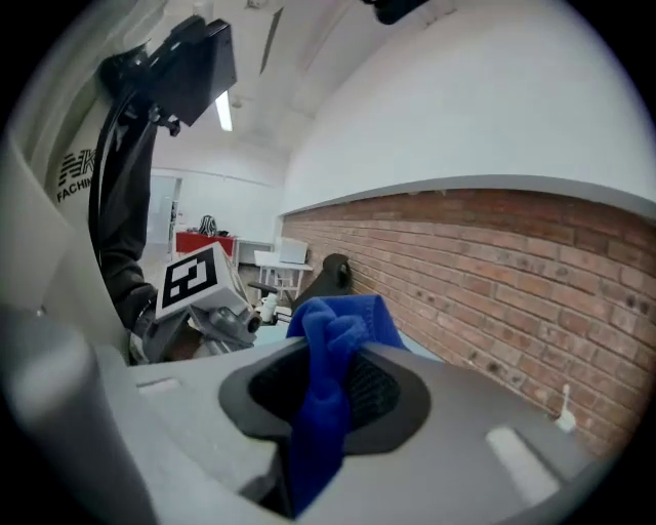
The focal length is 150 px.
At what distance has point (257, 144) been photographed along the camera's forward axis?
3.043m

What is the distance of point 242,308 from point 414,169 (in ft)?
2.472

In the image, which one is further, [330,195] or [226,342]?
[330,195]

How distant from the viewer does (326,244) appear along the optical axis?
59.60 inches

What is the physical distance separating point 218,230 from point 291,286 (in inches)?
110.22

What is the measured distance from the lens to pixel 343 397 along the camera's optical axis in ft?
0.278

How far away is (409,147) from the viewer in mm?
566

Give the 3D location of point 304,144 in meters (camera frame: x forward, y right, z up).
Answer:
(2.261, -0.400, 2.043)

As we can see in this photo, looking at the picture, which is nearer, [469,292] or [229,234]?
[469,292]

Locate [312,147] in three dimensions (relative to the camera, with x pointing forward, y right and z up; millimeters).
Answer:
(1881, -228, 1635)

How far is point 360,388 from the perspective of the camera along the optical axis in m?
0.076

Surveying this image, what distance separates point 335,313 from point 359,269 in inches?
37.81

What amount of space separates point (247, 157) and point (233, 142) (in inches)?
22.53

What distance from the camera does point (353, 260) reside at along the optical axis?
1.119m

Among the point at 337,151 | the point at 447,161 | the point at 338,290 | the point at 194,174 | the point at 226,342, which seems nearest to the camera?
the point at 226,342

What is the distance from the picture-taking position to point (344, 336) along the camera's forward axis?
90mm

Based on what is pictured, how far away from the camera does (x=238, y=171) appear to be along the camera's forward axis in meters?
3.065

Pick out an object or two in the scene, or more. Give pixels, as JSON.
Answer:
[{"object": "strip light", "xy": [222, 110]}]
